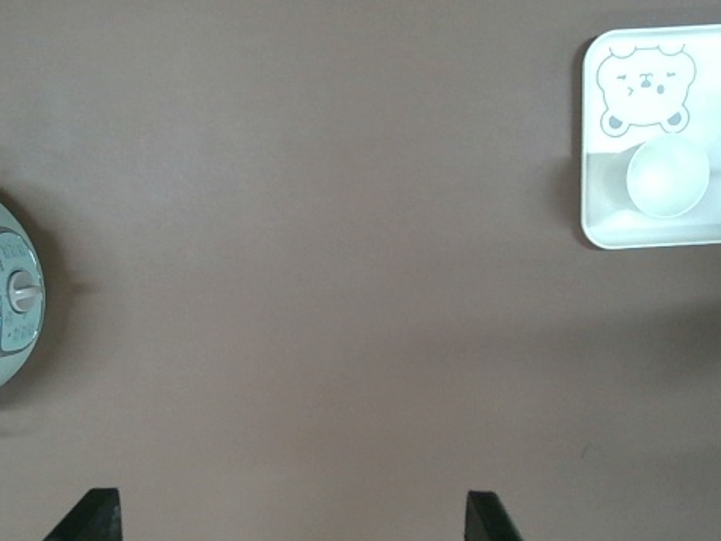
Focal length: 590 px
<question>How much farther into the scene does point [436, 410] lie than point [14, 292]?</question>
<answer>Point [436, 410] sits 13.5 centimeters further back.</answer>
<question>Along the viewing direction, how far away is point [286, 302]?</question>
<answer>It's roughly 63.5 centimeters from the lens.</answer>
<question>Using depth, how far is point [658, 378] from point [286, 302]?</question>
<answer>~42.7 centimeters</answer>
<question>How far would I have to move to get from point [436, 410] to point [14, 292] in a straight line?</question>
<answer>Straight line: 44.9 centimeters.</answer>
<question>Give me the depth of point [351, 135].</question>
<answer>I'd estimate 61.9 centimeters.</answer>
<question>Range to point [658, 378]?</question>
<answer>About 67.0 centimeters.</answer>
